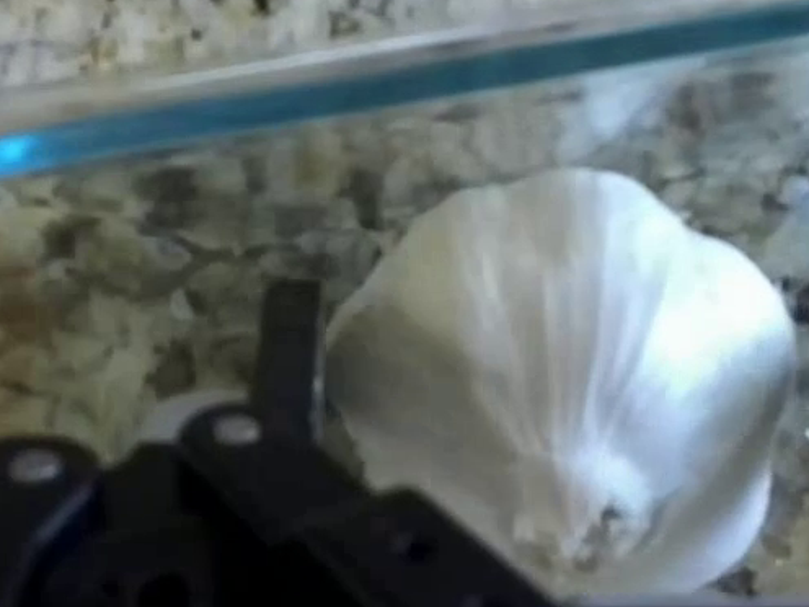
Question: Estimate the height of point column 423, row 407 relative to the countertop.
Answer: 0.038 m

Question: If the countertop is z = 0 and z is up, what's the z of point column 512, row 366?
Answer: 0.044 m

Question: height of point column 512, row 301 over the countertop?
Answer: 0.041 m

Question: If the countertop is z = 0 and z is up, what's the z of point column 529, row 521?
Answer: 0.046 m

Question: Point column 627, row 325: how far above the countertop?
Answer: 0.043 m

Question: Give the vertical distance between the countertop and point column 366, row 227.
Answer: 0.000 m

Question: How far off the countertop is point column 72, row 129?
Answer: 0.061 m

